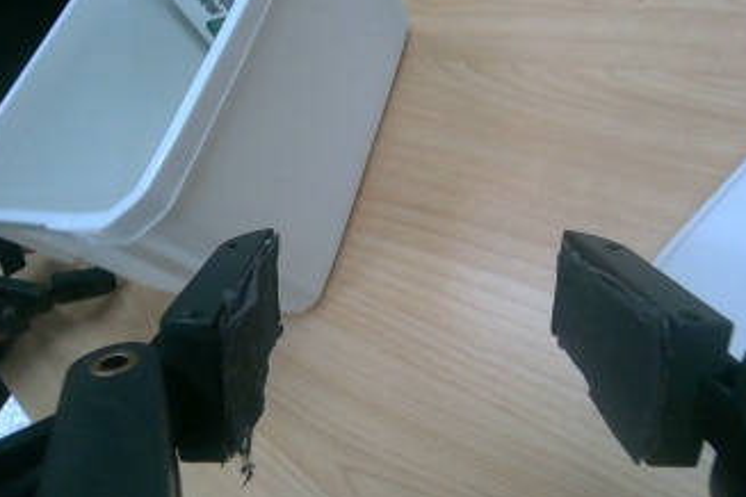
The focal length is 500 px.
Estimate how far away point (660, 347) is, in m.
0.068
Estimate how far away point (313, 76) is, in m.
0.242
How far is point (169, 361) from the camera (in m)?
0.069
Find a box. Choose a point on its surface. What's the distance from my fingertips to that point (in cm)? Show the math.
Where the fingertips would meet: pixel (412, 265), depth ≈ 11.2 cm
Box: pixel (167, 140), depth ≈ 17.2 cm
Forward = object depth - fingertip depth = 17.2 - 11.2 = 6.0 cm
Right of the fingertips ≈ -8.0 cm
Down from the fingertips ≈ -4.0 cm
Total distance = sqrt(forward^2 + right^2 + down^2) = sqrt(6.0^2 + (-8.0)^2 + (-4.0)^2) = 10.8 cm
